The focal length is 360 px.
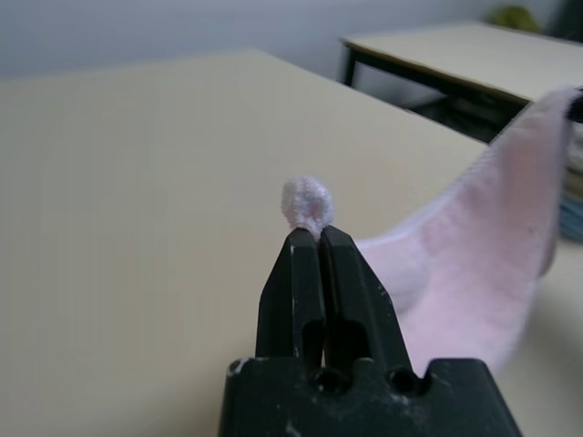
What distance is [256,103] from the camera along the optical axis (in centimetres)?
71.4

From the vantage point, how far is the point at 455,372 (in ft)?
0.216

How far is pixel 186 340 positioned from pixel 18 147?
0.423 metres

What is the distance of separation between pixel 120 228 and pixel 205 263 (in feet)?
0.370

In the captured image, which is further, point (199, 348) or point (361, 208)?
point (361, 208)

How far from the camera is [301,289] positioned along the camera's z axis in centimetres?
9.0

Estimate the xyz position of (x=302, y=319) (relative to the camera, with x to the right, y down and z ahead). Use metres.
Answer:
(0.003, 0.022, 0.082)

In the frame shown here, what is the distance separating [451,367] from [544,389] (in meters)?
0.307

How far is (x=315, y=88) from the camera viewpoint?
2.656 feet

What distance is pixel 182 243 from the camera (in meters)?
0.394

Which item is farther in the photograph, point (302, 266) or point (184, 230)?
point (184, 230)

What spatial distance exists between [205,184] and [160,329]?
0.227m

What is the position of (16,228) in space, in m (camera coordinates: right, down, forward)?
(-0.298, 0.007, 0.388)

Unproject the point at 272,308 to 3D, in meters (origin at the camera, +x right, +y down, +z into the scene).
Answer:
(-0.004, 0.021, 0.086)

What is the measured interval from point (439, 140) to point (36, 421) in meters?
0.671

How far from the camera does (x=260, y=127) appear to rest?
632mm

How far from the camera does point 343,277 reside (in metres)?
0.095

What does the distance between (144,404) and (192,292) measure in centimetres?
10.6

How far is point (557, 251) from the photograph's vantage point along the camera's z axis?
43.9 centimetres

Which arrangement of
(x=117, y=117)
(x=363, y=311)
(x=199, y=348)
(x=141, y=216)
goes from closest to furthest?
(x=363, y=311) < (x=199, y=348) < (x=141, y=216) < (x=117, y=117)

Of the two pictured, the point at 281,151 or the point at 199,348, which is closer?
the point at 199,348

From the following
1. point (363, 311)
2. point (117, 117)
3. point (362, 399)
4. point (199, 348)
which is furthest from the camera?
point (117, 117)

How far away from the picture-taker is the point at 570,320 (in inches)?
14.01
